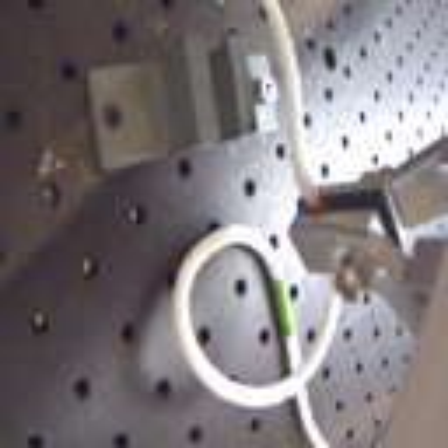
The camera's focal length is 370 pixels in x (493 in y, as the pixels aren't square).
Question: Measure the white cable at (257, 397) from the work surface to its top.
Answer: 22 mm

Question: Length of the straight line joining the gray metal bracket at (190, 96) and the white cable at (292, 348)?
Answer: 108 mm

